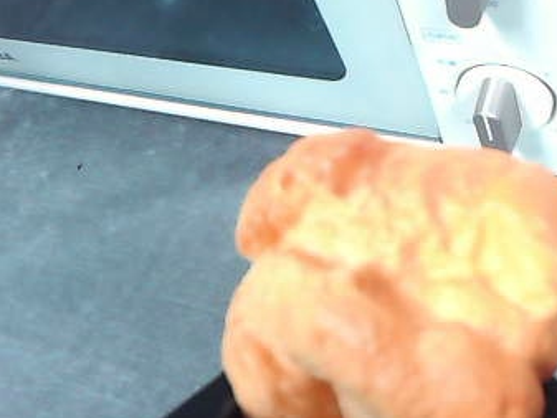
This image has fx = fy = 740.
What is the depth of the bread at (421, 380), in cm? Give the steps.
Physical span ≈ 4.1 cm
Edges: (223, 356), (544, 395)
Apparent span = √((544 - 223)² + (395 - 356)²) = 323 px
Depth = focal length × physical span / apparent span = 740 × 4.1 / 323 = 9.4 cm
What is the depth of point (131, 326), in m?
0.355
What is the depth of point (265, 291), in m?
0.093
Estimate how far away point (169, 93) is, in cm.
37.7
